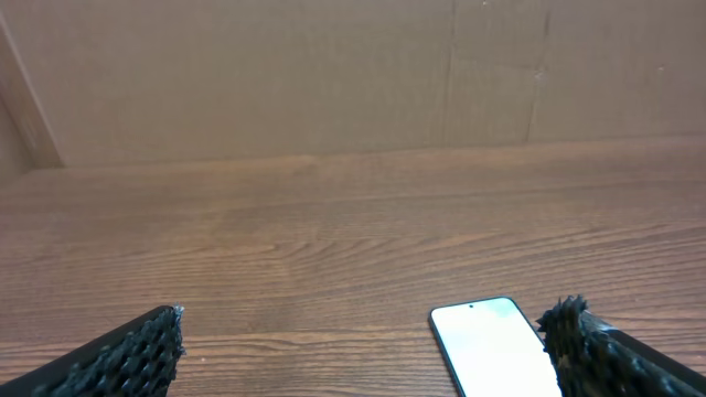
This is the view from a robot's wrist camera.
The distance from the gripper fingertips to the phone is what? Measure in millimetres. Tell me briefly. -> The distance from the fingertips to the phone is 215 mm.
